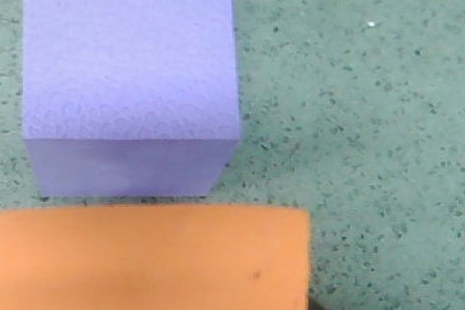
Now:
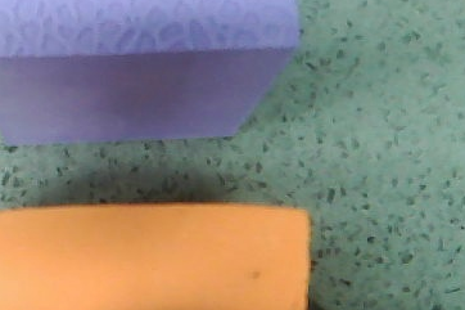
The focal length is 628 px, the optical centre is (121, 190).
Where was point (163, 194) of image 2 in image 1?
hidden
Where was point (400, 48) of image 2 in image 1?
[329, 137]
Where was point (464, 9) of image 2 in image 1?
[376, 111]
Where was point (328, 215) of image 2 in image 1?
hidden
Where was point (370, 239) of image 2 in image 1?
hidden
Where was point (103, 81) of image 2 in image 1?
[115, 155]
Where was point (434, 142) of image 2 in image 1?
[353, 205]
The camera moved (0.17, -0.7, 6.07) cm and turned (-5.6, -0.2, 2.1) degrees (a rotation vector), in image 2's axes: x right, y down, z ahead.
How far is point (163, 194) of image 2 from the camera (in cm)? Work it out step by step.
Same point in image 1: hidden, so can't triangulate
Depth by eye ~ 16.4 cm
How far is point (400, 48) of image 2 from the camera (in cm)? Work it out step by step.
Same point in image 1: (329, 137)
Lens distortion: small
Corrected for the turn = (329, 137) rotated by (5.6, 0.2, -2.1) degrees = (331, 67)
Parallax in x = 331 - 400 = -69 px
Pixels from centre = 331 - 121 = 210 px
Depth = (focal length * move right - pixels from centre * move ahead) / parallax = (628 * 0.17 - 210 * 6.07) / (-69) = (106.76 - 1274.7) / (-69) = -1167.94 / (-69) = 16.9 cm
